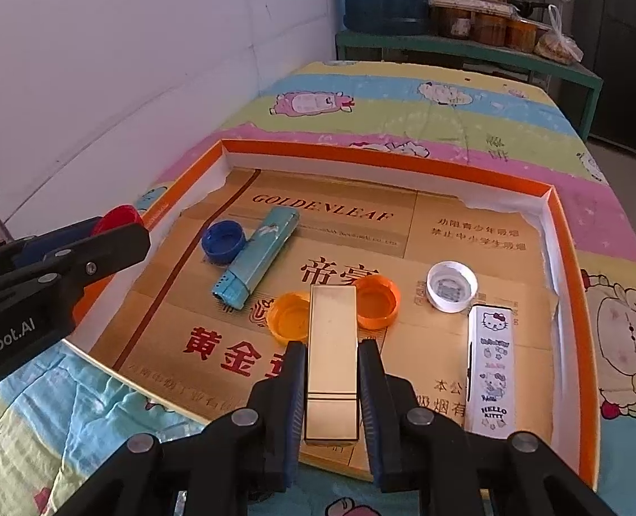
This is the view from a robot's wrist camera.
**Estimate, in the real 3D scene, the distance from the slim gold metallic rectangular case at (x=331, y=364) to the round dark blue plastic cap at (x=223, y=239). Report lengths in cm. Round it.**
That's roughly 15 cm.

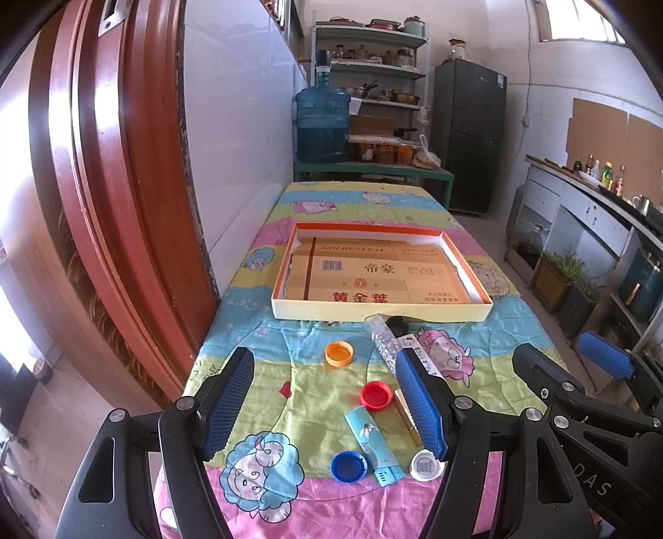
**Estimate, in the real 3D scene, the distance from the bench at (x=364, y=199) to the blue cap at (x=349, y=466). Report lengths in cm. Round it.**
That's roughly 69 cm.

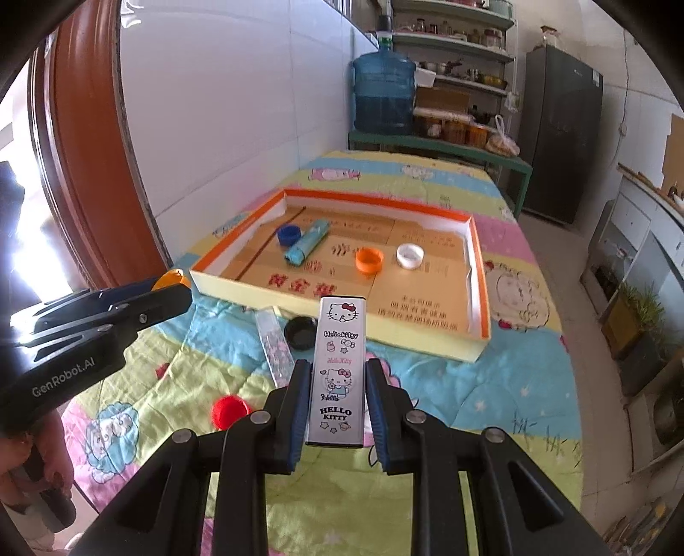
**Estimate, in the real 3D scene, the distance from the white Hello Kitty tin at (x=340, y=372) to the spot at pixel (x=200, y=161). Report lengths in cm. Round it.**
That's roughly 38 cm.

